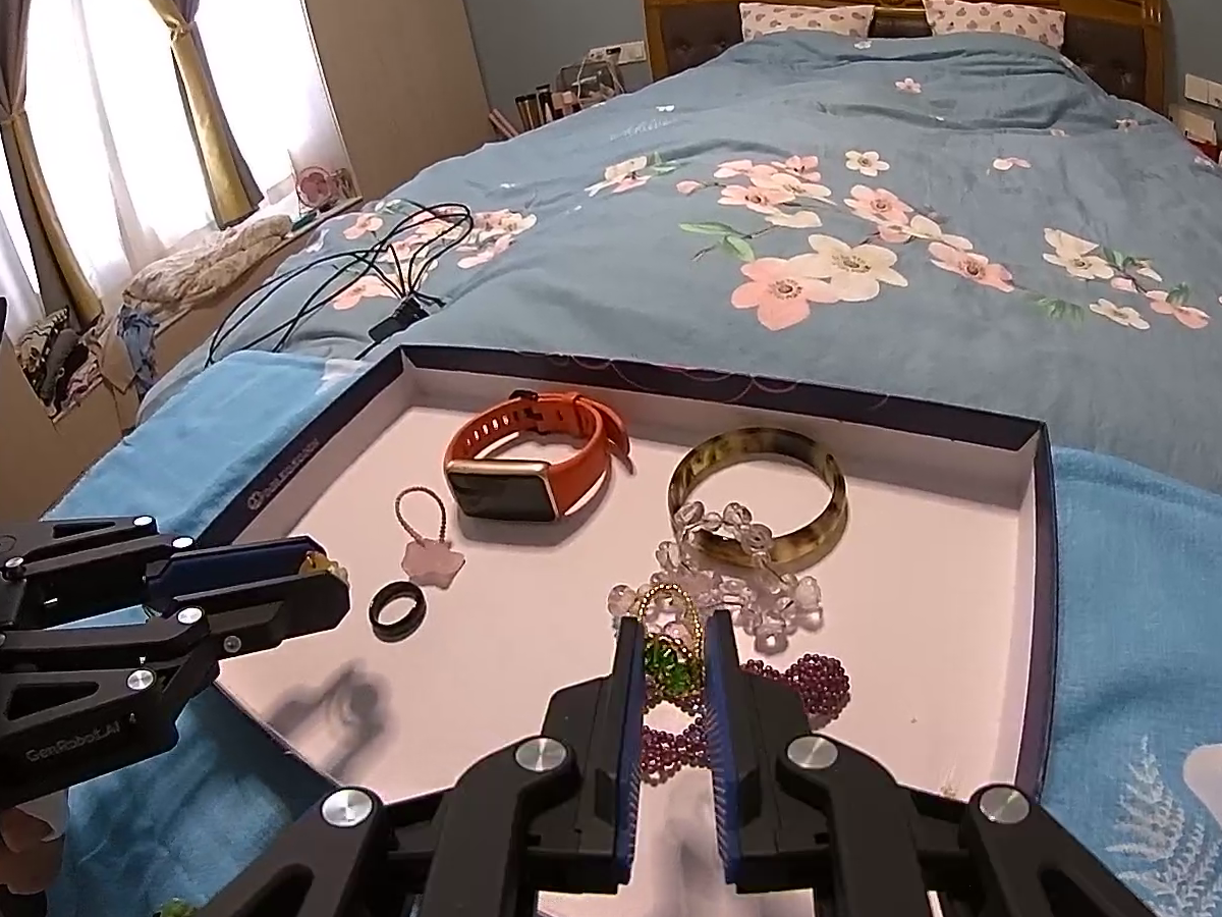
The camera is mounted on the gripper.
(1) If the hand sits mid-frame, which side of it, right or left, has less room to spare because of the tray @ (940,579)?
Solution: right
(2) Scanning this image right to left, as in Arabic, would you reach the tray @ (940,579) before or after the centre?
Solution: before
